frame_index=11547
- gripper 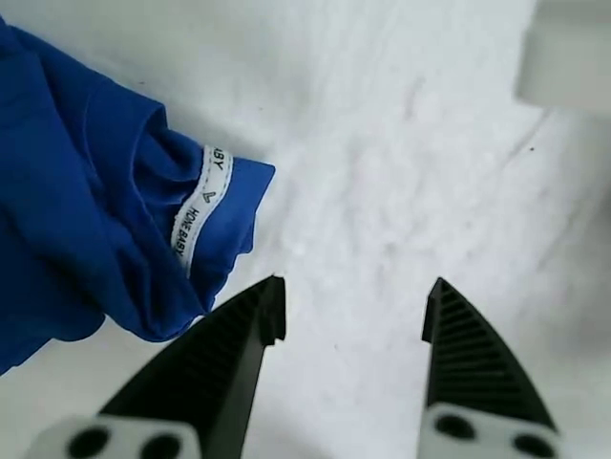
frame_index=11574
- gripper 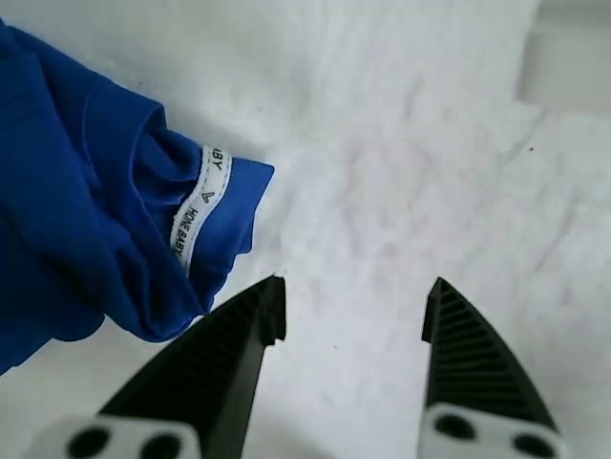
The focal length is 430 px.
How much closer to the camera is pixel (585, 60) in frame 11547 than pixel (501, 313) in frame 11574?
5.4 centimeters.
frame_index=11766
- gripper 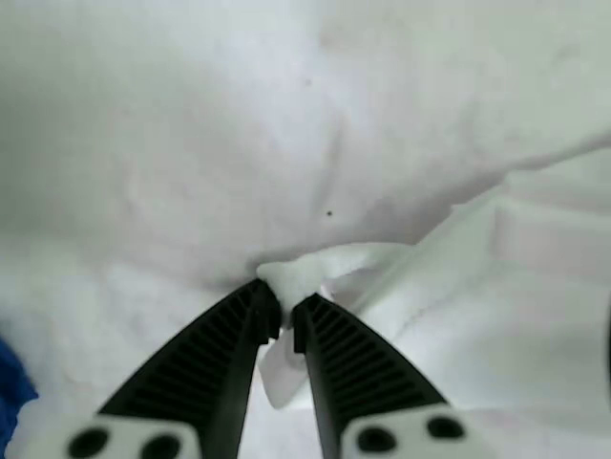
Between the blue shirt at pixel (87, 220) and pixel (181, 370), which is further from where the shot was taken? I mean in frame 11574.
The blue shirt at pixel (87, 220).
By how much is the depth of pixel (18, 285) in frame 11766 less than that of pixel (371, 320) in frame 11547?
9.0 centimeters.
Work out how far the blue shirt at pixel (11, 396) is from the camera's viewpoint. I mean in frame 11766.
13.1 centimeters.
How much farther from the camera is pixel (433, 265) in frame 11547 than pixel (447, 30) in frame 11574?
4.5 centimeters.
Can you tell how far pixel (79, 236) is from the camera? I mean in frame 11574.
14.6 centimeters.
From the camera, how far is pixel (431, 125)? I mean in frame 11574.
16.5 centimeters.
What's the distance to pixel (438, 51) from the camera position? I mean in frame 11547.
15.3 centimeters.
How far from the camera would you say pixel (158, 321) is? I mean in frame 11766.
12.8 centimeters.
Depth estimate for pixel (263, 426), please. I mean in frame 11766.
15.6 centimeters.
